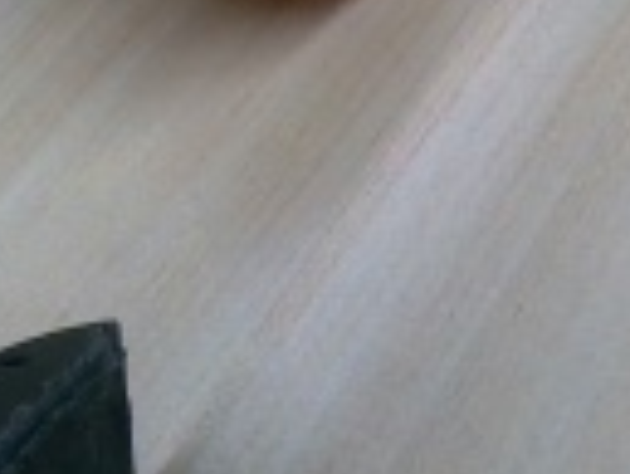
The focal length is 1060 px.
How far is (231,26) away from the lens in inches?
5.49

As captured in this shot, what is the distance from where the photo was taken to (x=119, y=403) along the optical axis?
0.295 feet

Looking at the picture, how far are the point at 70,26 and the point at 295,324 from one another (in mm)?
53

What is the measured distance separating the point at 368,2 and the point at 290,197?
3.1cm

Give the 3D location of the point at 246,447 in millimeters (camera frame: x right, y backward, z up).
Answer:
(-7, -109, -22)

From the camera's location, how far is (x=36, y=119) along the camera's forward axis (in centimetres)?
13.5

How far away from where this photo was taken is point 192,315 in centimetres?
11.8

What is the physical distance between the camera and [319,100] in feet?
0.43

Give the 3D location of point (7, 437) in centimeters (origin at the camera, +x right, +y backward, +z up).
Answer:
(-2.0, -7.3, -1.3)

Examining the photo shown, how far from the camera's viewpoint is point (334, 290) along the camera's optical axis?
118mm

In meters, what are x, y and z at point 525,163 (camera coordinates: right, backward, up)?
(0.025, -0.124, 0.009)

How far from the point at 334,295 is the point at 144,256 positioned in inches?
0.87

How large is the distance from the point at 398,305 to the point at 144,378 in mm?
28

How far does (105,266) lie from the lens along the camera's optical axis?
0.403 ft

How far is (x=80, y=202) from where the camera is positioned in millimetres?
128

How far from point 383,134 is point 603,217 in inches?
1.11

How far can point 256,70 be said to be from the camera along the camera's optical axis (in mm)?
135

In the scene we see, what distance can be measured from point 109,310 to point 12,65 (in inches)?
1.51
